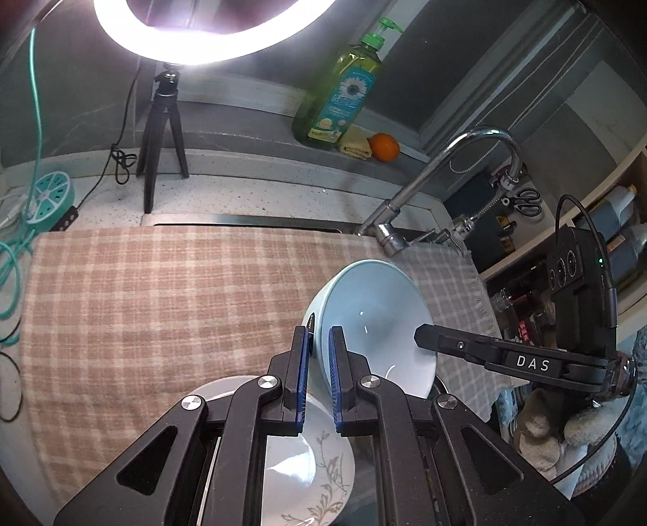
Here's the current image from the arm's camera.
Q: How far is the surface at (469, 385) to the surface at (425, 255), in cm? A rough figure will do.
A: approximately 30 cm
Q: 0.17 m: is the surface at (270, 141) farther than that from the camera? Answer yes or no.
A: yes
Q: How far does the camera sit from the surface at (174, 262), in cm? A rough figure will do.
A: approximately 27 cm
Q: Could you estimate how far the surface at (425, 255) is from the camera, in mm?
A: approximately 514 mm
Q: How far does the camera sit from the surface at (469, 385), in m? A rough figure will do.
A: approximately 0.40 m
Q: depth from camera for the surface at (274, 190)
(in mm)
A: approximately 452 mm
